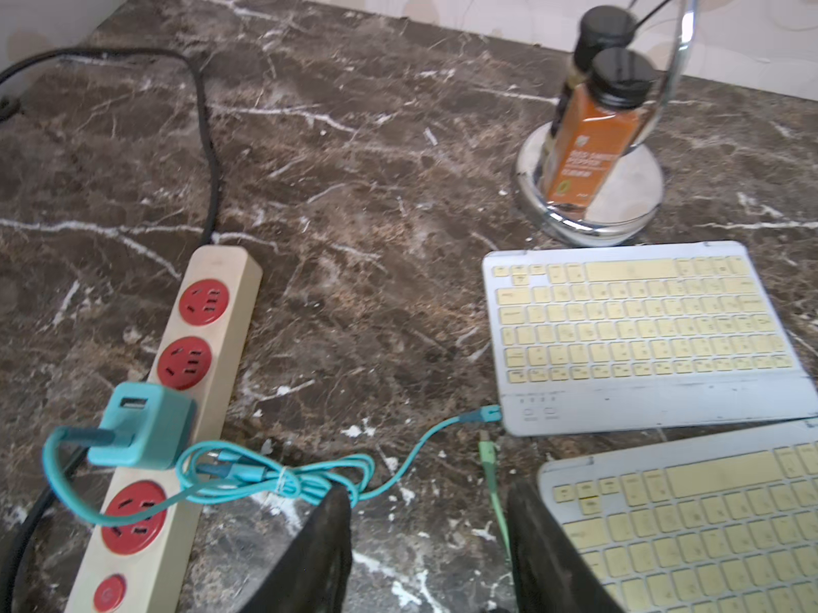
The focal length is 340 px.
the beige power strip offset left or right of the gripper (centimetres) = left 17.3
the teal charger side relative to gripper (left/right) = left
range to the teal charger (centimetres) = 18.3
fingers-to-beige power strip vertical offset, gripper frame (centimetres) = down 13.1
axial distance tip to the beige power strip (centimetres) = 4.3
